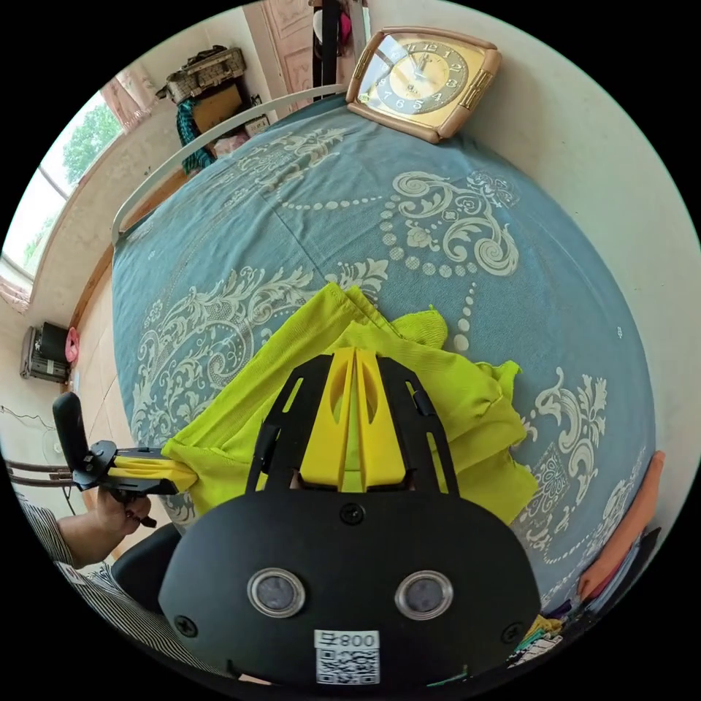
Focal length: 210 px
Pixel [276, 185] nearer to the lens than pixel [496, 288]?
no
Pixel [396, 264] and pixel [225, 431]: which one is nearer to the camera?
pixel [225, 431]
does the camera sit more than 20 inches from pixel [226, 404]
no
